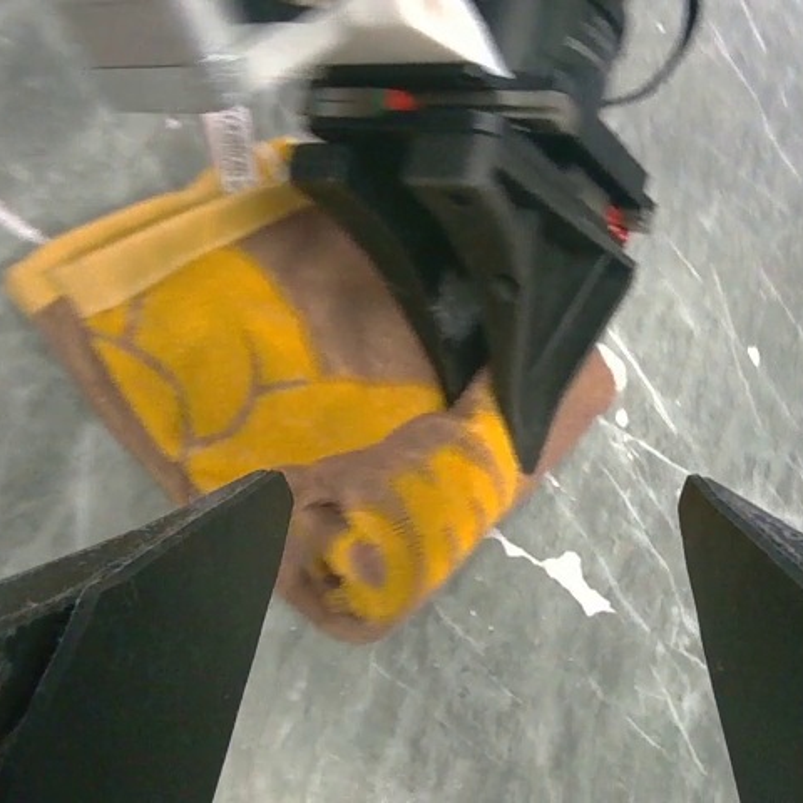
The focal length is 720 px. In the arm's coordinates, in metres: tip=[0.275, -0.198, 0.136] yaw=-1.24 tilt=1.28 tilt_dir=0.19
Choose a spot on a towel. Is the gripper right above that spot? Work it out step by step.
Towel: at (209, 305)
Spot straight below the gripper: (389, 538)
Error right in the picture: about -0.055 m
Error up in the picture: about 0.077 m
Picture right, in the arm's axes = (cos(yaw), sin(yaw)) = (cos(-1.24), sin(-1.24)) = (0.325, -0.946)
Picture up, in the arm's axes = (-sin(yaw), cos(yaw)) = (0.946, 0.325)
Move = error right * picture right + error up * picture up = -0.055 * (0.325, -0.946) + 0.077 * (0.946, 0.325) = (0.055, 0.077) m
New position = tip + move = (0.275, -0.198) + (0.055, 0.077) = (0.330, -0.121) m
Distance to move = sqrt(0.055^2 + 0.077^2) = 0.095 m
Lined up (within 0.02 m)? 0.095 >= 0.02, so no
